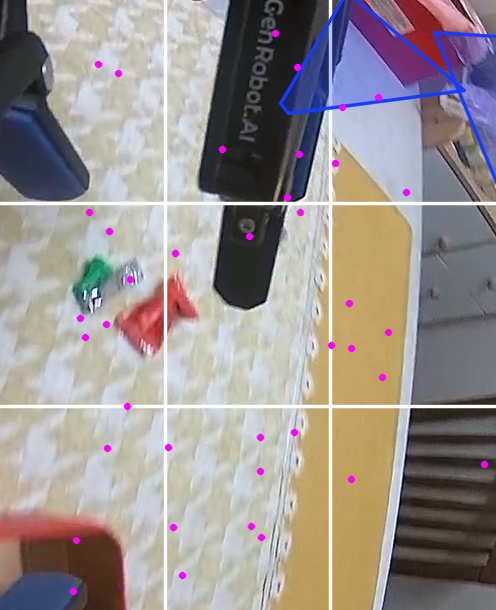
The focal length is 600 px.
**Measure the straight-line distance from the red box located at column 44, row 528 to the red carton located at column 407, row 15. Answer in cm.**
75.8 centimeters

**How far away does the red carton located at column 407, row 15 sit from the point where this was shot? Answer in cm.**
73.0 centimeters

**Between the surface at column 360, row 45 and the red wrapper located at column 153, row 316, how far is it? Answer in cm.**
57.4 centimeters

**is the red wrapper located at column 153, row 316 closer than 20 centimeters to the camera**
Nope

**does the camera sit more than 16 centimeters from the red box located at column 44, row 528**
Yep

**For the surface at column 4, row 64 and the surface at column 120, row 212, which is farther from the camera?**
The surface at column 120, row 212

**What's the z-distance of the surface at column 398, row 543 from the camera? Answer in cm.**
110.7 centimeters

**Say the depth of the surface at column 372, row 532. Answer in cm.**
56.5 centimeters

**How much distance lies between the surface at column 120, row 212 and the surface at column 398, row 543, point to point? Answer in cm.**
96.8 centimeters

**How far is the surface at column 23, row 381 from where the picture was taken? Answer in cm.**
31.9 centimeters

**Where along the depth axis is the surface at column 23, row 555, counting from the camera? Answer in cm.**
29.0 centimeters

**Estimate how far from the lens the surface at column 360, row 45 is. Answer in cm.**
76.7 centimeters

